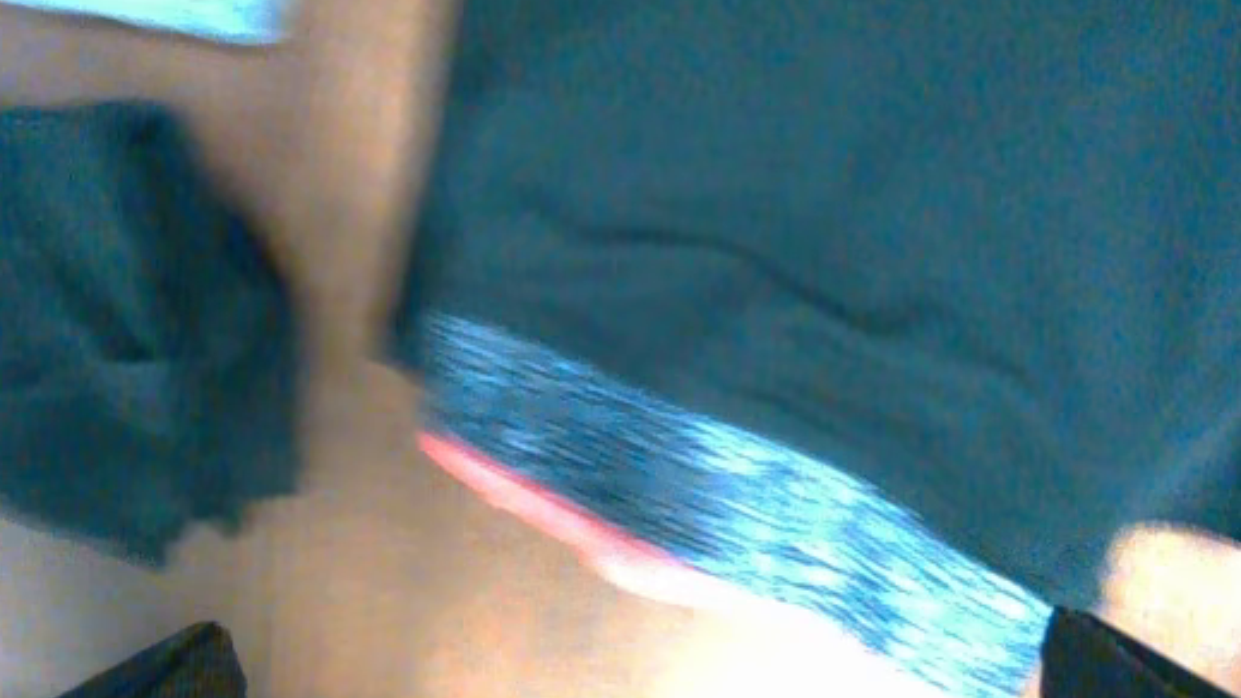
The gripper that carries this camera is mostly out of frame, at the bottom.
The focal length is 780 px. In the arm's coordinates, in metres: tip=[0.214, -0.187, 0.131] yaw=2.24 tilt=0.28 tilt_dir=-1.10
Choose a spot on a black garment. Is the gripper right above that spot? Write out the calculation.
Black garment: pixel (934, 205)
Spot straight below the gripper: (728, 379)
Offset right in the picture ≈ 0.042 m
Offset up in the picture ≈ 0.041 m
Picture right, in the arm's axes = (cos(yaw), sin(yaw)) = (cos(2.24), sin(2.24)) = (-0.620, 0.784)
Picture up, in the arm's axes = (-sin(yaw), cos(yaw)) = (-0.784, -0.620)
Move = offset right * picture right + offset up * picture up = 0.042 * (-0.620, 0.784) + 0.041 * (-0.784, -0.620) = (-0.058, 0.008) m
New position = tip + move = (0.214, -0.187) + (-0.058, 0.008) = (0.156, -0.179) m
Length of the move = sqrt((-0.058)^2 + 0.008^2) = 0.059 m
Lined up (within 0.02 m)? 0.059 >= 0.02, so no
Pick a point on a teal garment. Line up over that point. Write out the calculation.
Teal garment: pixel (102, 325)
Spot straight below the gripper: (728, 379)
Offset right in the picture ≈ -0.195 m
Offset up in the picture ≈ -0.005 m (measured in the arm's xy plane; from this camera angle, the point appears above the landing spot)
Picture right, in the arm's axes = (cos(yaw), sin(yaw)) = (cos(2.24), sin(2.24)) = (-0.620, 0.784)
Picture up, in the arm's axes = (-sin(yaw), cos(yaw)) = (-0.784, -0.620)
Move = offset right * picture right + offset up * picture up = -0.195 * (-0.620, 0.784) + (-0.005) * (-0.784, -0.620) = (0.125, -0.150) m
New position = tip + move = (0.214, -0.187) + (0.125, -0.150) = (0.339, -0.337) m
Length of the move = sqrt(0.125^2 + (-0.150)^2) = 0.195 m
Already lined up (within 0.02 m)? 0.195 >= 0.02, so no
